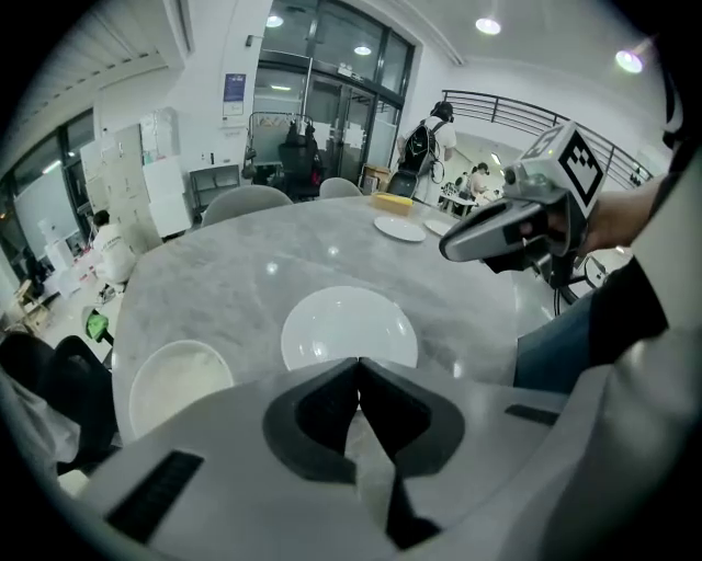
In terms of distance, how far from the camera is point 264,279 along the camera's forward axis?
23.6 cm

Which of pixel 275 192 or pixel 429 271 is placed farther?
pixel 275 192

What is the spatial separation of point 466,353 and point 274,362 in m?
0.24

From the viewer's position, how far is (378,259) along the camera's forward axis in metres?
0.33

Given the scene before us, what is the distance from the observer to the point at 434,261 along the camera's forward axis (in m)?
0.37

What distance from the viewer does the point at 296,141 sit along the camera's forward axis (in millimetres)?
1873

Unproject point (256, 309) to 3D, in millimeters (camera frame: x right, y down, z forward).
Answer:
(-129, 41, 194)

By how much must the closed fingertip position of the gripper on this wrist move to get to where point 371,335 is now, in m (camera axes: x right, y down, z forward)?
(0.011, 0.016, 0.083)

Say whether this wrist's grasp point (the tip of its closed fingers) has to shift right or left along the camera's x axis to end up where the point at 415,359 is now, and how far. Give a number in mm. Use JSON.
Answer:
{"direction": "right", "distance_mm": 60}

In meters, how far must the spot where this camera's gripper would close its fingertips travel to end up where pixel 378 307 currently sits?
0.11

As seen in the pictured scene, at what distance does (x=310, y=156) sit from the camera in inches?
87.32

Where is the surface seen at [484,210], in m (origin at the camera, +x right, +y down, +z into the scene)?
(0.150, -0.079, 0.156)

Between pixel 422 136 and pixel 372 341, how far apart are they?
1.74 m

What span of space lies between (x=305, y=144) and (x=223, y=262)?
107.58 inches

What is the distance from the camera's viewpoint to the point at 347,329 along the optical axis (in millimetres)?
194

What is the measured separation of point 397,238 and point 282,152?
7.653 ft

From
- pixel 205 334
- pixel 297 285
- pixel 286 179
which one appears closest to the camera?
pixel 205 334

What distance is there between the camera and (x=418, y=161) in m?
1.30

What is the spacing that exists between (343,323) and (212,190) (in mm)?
3070

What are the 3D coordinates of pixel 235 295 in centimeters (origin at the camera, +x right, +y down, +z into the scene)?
(-17.0, 2.4, 20.4)

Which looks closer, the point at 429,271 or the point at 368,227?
the point at 429,271

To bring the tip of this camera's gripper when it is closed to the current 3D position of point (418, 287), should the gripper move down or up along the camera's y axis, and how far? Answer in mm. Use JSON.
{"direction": "up", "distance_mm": 37}

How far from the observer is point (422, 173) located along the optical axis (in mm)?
1328

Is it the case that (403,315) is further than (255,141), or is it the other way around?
(255,141)

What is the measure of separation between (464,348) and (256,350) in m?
0.26

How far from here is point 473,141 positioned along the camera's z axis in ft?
10.74

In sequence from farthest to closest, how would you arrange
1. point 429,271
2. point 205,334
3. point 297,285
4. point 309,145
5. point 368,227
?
1. point 309,145
2. point 368,227
3. point 429,271
4. point 297,285
5. point 205,334
